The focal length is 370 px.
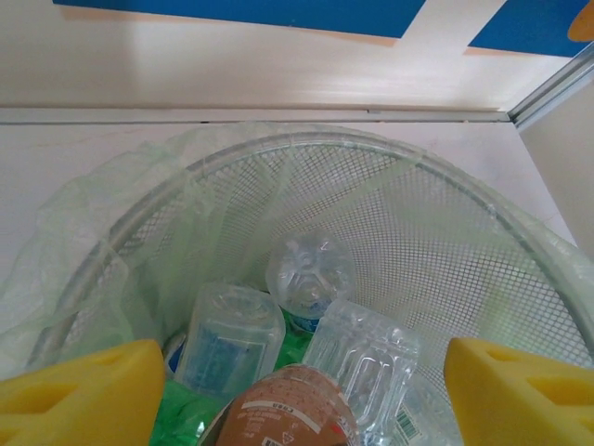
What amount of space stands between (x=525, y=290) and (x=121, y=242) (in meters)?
0.22

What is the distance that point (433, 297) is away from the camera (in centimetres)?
27.2

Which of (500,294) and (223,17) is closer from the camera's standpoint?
(500,294)

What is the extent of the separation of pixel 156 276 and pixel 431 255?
178 mm

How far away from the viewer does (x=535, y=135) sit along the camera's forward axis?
29.89 inches

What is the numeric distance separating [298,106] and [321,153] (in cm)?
41.9

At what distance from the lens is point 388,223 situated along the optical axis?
0.25 meters

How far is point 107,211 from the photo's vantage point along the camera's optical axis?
0.13 m

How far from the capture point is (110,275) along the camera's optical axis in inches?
5.30

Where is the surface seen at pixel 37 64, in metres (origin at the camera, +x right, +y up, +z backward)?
(-0.293, 0.178, -0.407)

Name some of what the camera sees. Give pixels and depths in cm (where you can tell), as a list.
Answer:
- bin wall [427,223]: 23.4 cm
- brown-labelled bottle [290,408]

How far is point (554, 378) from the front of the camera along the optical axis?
69 mm

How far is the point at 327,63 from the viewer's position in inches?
20.33

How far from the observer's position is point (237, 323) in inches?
9.25

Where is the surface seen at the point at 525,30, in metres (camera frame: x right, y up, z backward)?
(0.348, 0.292, -0.550)

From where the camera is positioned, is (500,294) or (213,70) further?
(213,70)

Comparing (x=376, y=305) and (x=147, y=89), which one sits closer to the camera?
(x=376, y=305)

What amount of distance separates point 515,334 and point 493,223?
0.242ft
